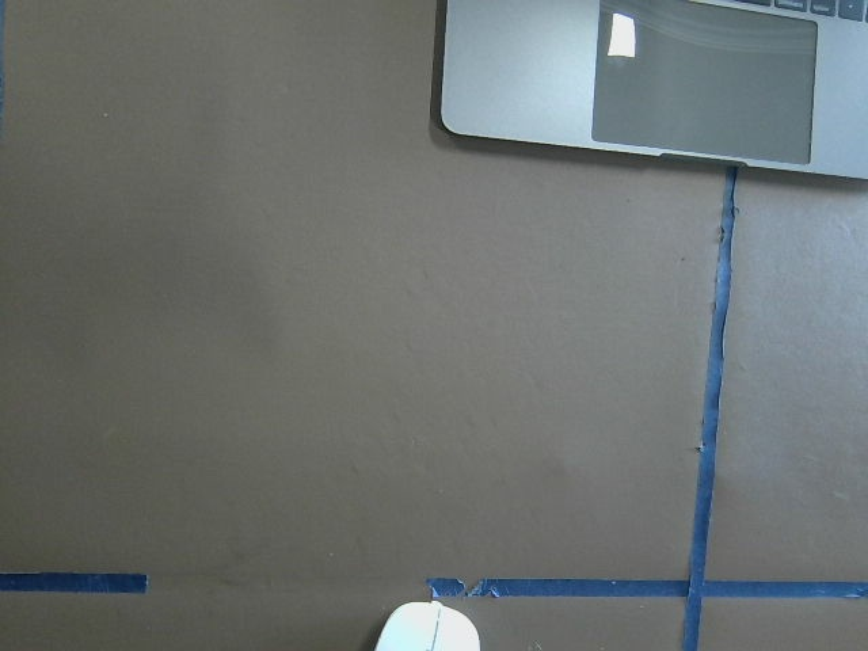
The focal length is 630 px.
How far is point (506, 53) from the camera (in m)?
0.344
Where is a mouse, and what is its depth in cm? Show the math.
Pixel: (421, 624)
Opposite edges: (384, 625), (474, 625)
Size in the image = 474 - 384 = 90 px
True size ≈ 4.8 cm
Depth = focal length · true size / size in the image = 630 · 4.8 / 90 = 33.6 cm
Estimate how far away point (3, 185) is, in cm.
30.9
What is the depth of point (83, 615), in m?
0.319
